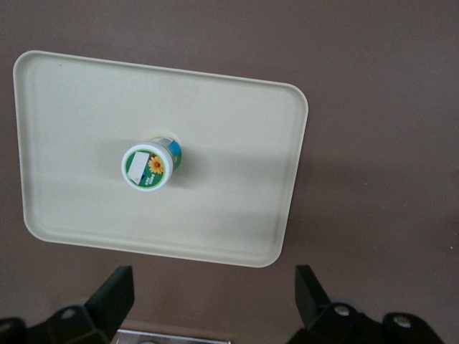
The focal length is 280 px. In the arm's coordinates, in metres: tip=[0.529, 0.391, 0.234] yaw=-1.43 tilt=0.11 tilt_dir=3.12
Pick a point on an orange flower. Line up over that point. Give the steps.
Orange flower: at (156, 166)
Where the gripper would land: (229, 169)
Offset right in the picture ≈ -0.079 m
Offset up in the picture ≈ 0.023 m
Picture right, in the arm's axes = (cos(yaw), sin(yaw)) = (cos(-1.43), sin(-1.43)) = (0.140, -0.990)
Picture up, in the arm's axes = (-sin(yaw), cos(yaw)) = (0.990, 0.140)
Move = offset right × picture right + offset up × picture up = -0.079 × (0.140, -0.990) + 0.023 × (0.990, 0.140) = (0.012, 0.081) m
Goal = tip + move = (0.529, 0.391) + (0.012, 0.081) = (0.541, 0.472) m
Length of the move = √(0.012² + 0.081²) = 0.082 m
Lined up before the move (within 0.02 m)? 0.082 ≥ 0.02, so no
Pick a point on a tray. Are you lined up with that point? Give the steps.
Tray: at (84, 109)
Where the gripper would land: (229, 169)
Offset right in the picture ≈ -0.195 m
Offset up in the picture ≈ 0.088 m
Picture right, in the arm's axes = (cos(yaw), sin(yaw)) = (cos(-1.43), sin(-1.43)) = (0.140, -0.990)
Picture up, in the arm's axes = (-sin(yaw), cos(yaw)) = (0.990, 0.140)
Move = offset right × picture right + offset up × picture up = -0.195 × (0.140, -0.990) + 0.088 × (0.990, 0.140) = (0.060, 0.205) m
Goal = tip + move = (0.529, 0.391) + (0.060, 0.205) = (0.589, 0.596) m
Length of the move = √(0.060² + 0.205²) = 0.214 m
Lined up (within 0.02 m)? 0.214 ≥ 0.02, so no
